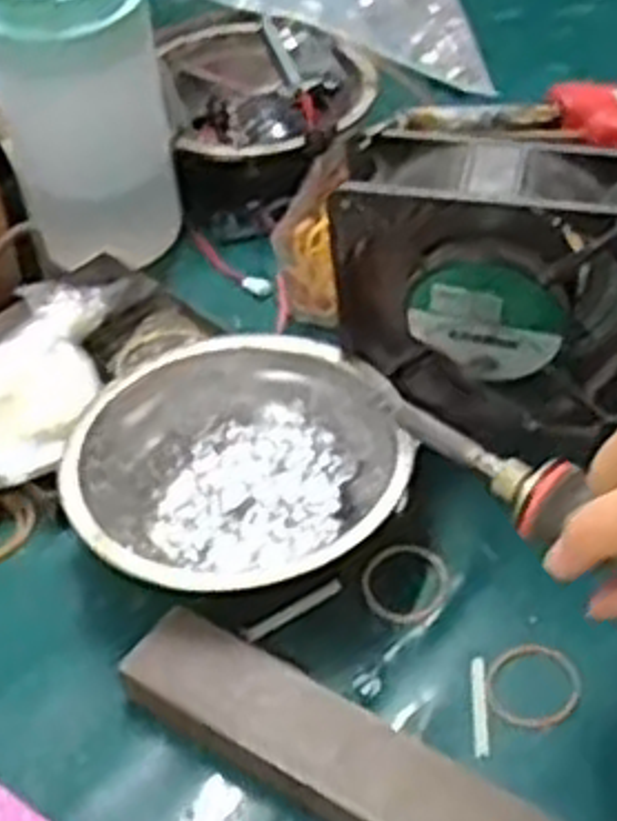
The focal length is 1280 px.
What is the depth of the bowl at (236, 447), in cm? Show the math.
Opposite edges: (58, 465), (415, 463)
Actual size ≈ 13.7 cm
Apparent size = √((415 − 58)² + (465 − 463)²) = 357 px
Distance = focal length × actual size / apparent size = 1280 × 13.7 / 357 = 49.1 cm
